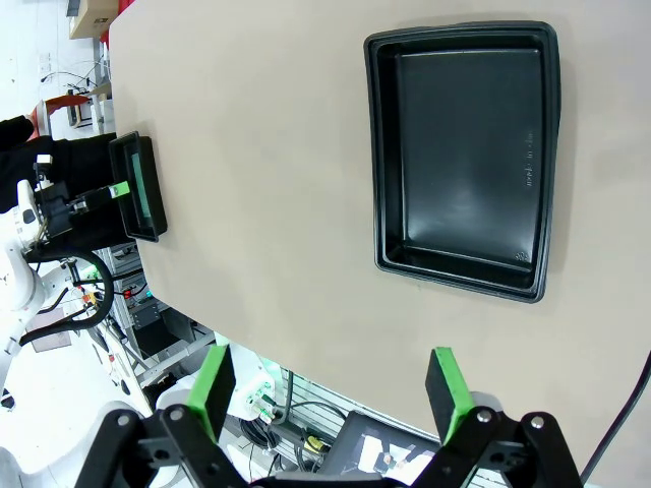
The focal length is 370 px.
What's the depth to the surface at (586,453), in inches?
Approximately 10.1 in.
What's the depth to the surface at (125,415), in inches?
Approximately 3.3 in.
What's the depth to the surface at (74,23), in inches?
Approximately 73.6 in.
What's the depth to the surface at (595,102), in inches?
Approximately 7.2 in.
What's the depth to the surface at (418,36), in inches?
Approximately 8.6 in.
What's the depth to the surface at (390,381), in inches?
Approximately 15.3 in.
